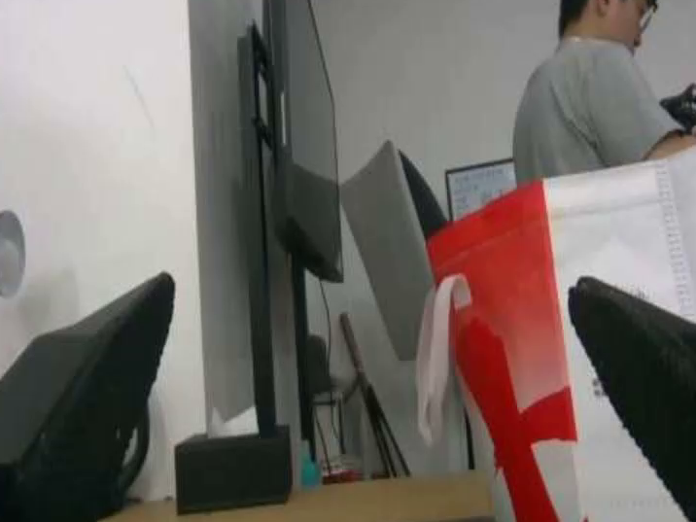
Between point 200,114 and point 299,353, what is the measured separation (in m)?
0.736

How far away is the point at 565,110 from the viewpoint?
1.130 m

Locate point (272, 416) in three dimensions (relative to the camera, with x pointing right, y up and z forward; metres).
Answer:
(-0.172, -0.275, 1.077)

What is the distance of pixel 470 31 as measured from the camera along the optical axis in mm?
3107

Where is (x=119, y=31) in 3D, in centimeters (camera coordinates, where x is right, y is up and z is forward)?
(-52.4, 39.6, 106.6)

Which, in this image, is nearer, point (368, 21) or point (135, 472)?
point (135, 472)

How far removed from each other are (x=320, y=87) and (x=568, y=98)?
720mm

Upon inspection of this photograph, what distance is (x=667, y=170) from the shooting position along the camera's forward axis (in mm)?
307

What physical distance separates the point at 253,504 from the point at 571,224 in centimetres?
66.9

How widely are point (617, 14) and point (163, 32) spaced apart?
113.6cm

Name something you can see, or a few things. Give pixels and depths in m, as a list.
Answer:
- takeout bag (556, 349): 0.307 m

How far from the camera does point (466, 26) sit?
3116mm

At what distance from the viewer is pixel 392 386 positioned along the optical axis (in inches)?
117.63

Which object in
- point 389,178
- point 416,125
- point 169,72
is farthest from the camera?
point 416,125

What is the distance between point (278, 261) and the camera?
5.014 feet

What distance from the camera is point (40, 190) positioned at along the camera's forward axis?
1038 mm

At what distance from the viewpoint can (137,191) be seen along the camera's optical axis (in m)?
1.023

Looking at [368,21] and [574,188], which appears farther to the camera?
[368,21]
